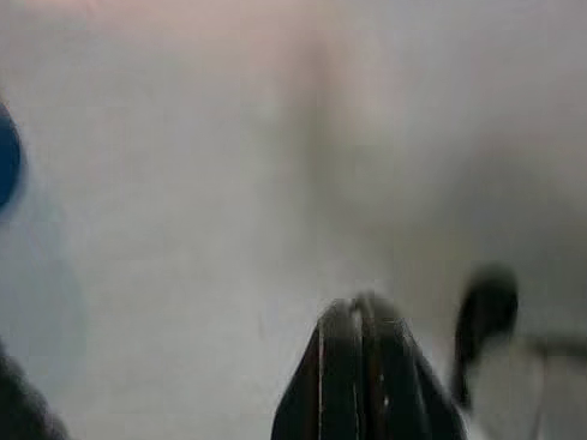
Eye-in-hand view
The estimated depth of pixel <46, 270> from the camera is 31.7 in.
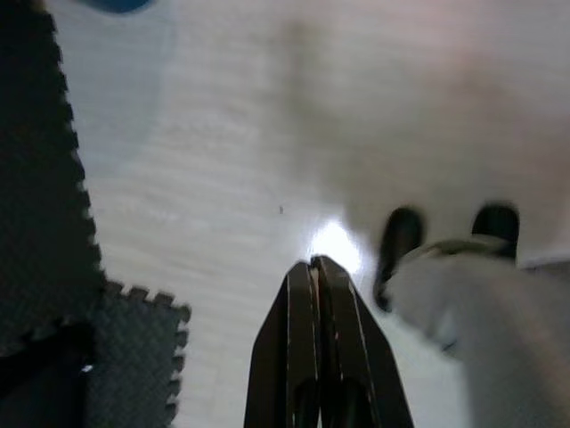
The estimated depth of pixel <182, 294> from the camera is 28.7 in.
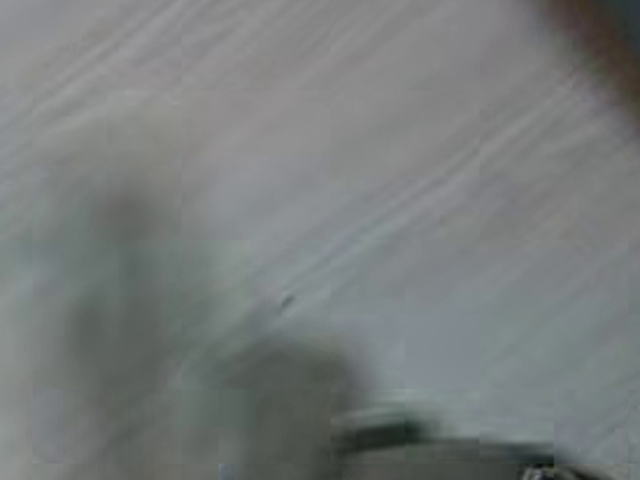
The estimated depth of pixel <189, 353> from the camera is 22.9 in.
